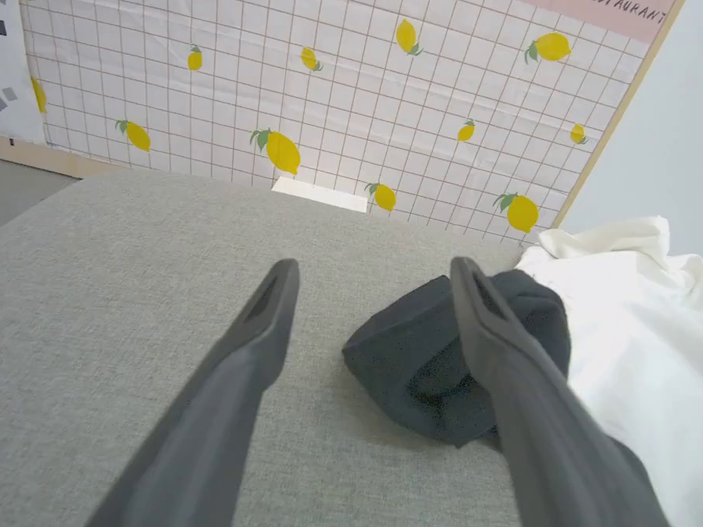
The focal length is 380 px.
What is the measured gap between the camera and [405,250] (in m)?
0.364

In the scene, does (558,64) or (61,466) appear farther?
(558,64)

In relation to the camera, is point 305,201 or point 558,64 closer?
point 305,201

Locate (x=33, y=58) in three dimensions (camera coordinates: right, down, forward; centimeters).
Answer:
(-70.2, -45.2, 80.5)

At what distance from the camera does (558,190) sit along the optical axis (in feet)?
2.902

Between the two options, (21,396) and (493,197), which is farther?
(493,197)

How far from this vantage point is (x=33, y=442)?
0.172 meters

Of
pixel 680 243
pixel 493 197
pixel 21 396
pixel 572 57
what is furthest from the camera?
pixel 680 243

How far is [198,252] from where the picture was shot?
30.0 cm

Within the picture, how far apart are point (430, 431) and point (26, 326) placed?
0.233 m

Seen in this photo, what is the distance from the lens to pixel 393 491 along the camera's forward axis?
183 millimetres

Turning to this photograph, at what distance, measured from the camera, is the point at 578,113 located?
784 millimetres

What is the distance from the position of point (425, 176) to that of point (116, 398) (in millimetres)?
807

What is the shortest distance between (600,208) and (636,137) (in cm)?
21.8

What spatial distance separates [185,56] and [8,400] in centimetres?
80.6

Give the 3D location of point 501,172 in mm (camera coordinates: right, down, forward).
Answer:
(346, -212, 872)

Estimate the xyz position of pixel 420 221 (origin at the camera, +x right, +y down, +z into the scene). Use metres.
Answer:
(0.171, -0.107, 0.956)

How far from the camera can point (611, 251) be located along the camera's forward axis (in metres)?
0.403

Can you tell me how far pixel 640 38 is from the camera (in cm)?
69.5

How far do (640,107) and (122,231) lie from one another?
116.9 cm

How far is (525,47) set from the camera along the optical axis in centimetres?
72.5

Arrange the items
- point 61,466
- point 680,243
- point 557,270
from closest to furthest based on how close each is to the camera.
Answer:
point 61,466, point 557,270, point 680,243

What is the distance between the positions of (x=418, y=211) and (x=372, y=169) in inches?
6.22
